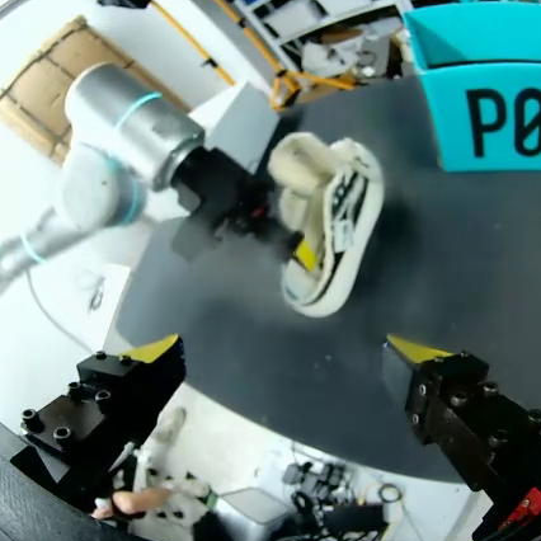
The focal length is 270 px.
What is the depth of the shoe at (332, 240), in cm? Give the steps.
Real size ≈ 18.2 cm
Edges: (321, 141), (340, 306)
Size in the image = √((340 − 321)² + (306 − 141)²) = 166 px
Distance from the camera = focal length × real size / size in the image = 270 × 18.2 / 166 = 29.6 cm
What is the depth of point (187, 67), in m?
1.612
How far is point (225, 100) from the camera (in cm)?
62.7
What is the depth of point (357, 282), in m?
0.318
